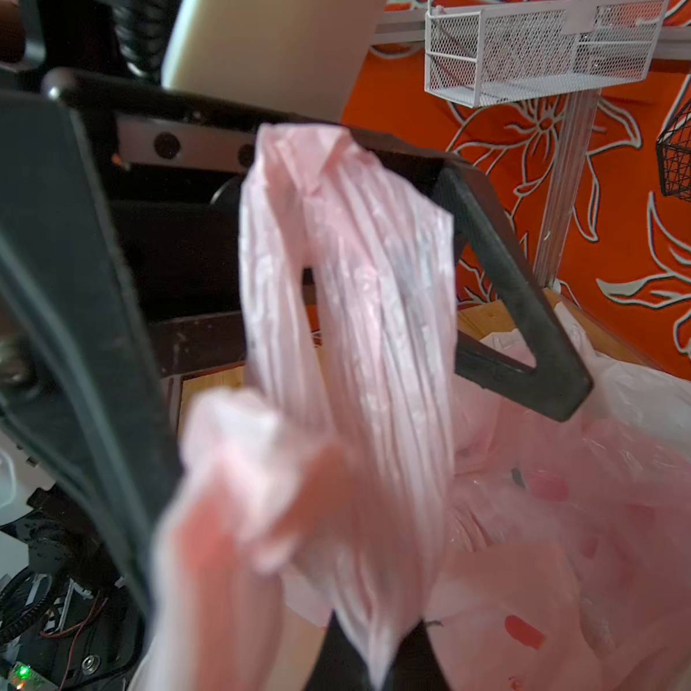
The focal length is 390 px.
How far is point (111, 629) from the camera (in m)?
0.365
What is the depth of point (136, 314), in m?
0.062
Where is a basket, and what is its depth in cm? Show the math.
Position in the image: (516, 51)
Edge pixels: (425, 58), (654, 45)
Apparent size = √((654 - 425)² + (58 - 45)²) = 229 px
True size ≈ 27.9 cm
Depth = focal length × true size / apparent size = 390 × 27.9 / 229 = 47.5 cm
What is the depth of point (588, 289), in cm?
73.9
